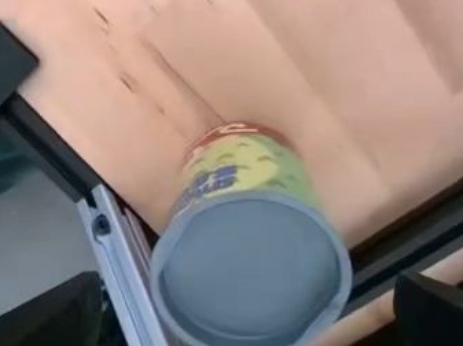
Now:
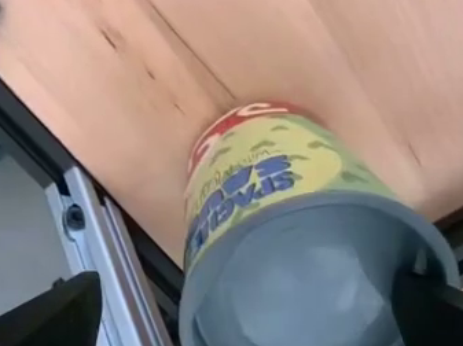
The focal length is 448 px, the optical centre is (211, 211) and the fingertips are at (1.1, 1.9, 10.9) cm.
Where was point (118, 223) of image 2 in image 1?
[136, 227]
